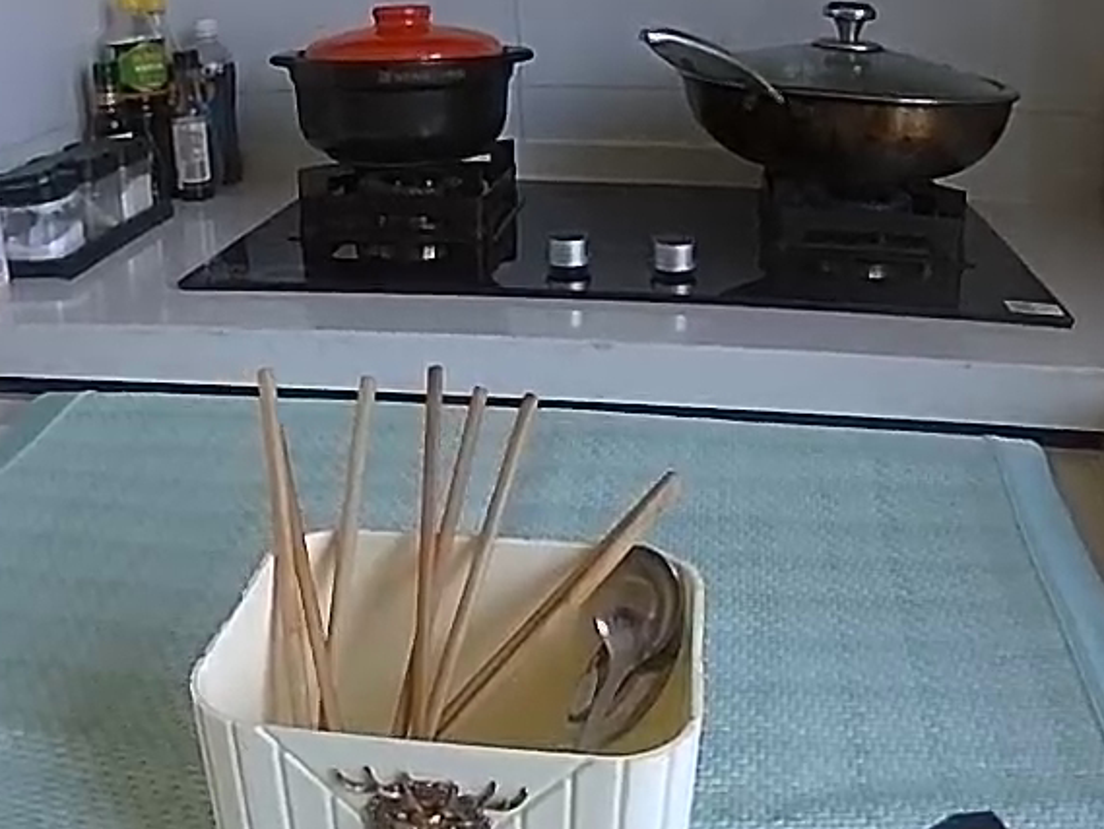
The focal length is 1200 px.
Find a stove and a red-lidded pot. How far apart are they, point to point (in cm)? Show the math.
Stove: pixel (458, 228), depth ≈ 108.9 cm
Red-lidded pot: pixel (394, 96), depth ≈ 105.2 cm
Difference across the image ≈ 13.1 cm
Depth difference = 108.9 - 105.2 = 3.7 cm
Straight-line distance = √(difference across the image² + depth difference²) = √(13.1² + 3.7²) = 13.6 cm
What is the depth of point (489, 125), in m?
1.107
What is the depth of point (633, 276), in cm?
97.7
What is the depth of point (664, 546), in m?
0.696
